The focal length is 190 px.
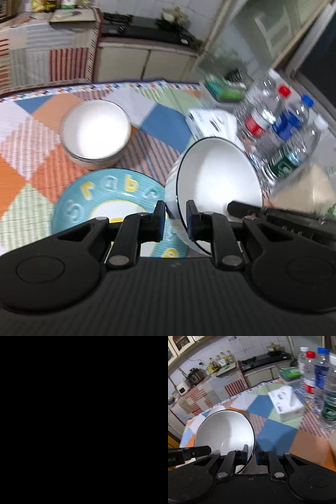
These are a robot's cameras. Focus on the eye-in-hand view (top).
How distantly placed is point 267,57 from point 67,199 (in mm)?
940

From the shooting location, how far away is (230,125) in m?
0.405

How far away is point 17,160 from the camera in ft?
0.941

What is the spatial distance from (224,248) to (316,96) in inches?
34.67

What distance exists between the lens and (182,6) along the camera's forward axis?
1185mm

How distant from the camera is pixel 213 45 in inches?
37.76

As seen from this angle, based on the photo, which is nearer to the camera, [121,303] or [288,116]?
[121,303]

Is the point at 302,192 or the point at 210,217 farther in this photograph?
the point at 302,192

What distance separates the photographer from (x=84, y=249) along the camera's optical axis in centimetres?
6.4

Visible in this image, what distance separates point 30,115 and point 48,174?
17.4 centimetres

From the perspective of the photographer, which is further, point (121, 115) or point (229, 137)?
point (229, 137)

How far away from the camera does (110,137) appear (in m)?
0.308

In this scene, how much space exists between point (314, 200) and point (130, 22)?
139.6 centimetres

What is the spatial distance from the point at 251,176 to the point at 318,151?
23.9cm

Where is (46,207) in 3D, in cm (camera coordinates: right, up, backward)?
(-20.2, -6.7, -26.8)

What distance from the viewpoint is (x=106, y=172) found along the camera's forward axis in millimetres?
288

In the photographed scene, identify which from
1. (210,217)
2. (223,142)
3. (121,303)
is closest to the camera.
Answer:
(121,303)

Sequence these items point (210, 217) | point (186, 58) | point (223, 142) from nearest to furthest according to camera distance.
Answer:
point (210, 217), point (223, 142), point (186, 58)

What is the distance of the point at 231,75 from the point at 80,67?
3.105ft

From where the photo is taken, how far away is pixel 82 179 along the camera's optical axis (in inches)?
10.52

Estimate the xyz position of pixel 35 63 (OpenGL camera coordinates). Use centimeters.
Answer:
(-79.5, 60.2, -81.4)

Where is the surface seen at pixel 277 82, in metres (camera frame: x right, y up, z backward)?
(0.264, 0.205, -0.377)

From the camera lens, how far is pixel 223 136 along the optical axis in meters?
0.406
